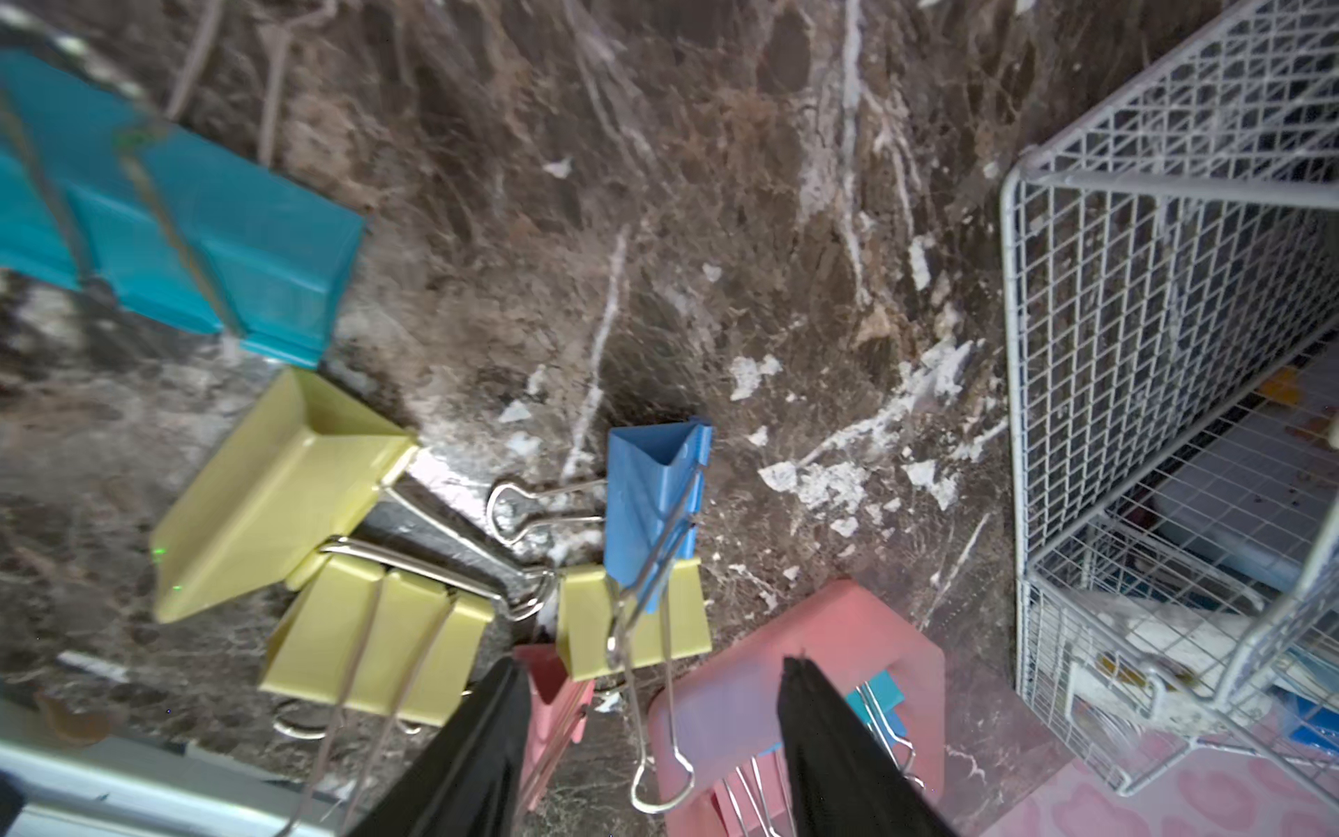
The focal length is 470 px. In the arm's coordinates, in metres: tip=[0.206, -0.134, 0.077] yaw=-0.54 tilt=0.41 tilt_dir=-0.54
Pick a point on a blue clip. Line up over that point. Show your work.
Blue clip: pixel (657, 457)
Where the gripper would land: (574, 499)
Offset right in the picture ≈ 0.019 m
Offset up in the picture ≈ 0.021 m
Picture right, in the arm's axes = (cos(yaw), sin(yaw)) = (cos(-0.54), sin(-0.54)) = (0.858, -0.514)
Picture up, in the arm's axes = (-sin(yaw), cos(yaw)) = (0.514, 0.858)
Move = offset right * picture right + offset up * picture up = 0.019 * (0.858, -0.514) + 0.021 * (0.514, 0.858) = (0.027, 0.008) m
Goal = tip + move = (0.206, -0.134) + (0.027, 0.008) = (0.233, -0.126) m
Distance to move = sqrt(0.027^2 + 0.008^2) = 0.028 m
Lined up already (within 0.02 m)? 0.028 >= 0.02, so no
